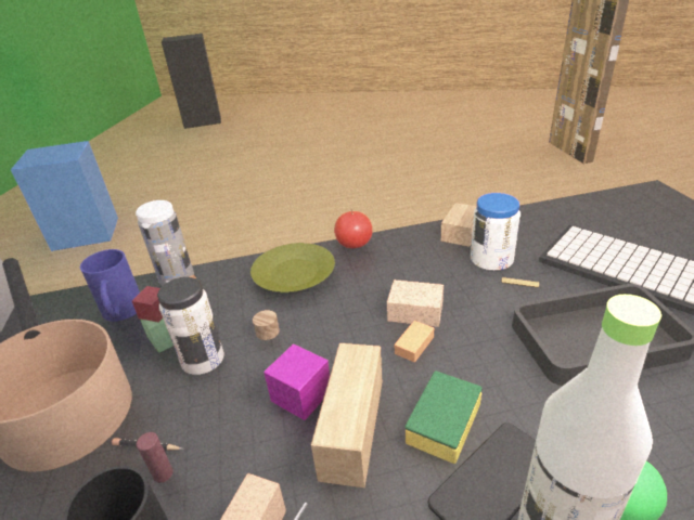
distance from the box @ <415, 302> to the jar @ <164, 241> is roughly 426 mm
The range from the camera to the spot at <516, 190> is 2445 mm.
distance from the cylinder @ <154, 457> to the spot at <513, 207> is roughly 619 mm
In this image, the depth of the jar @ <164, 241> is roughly 824 mm.
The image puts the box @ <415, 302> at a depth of 741 mm.
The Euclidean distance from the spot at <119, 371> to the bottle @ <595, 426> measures 562 mm.
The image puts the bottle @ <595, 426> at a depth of 346 mm.
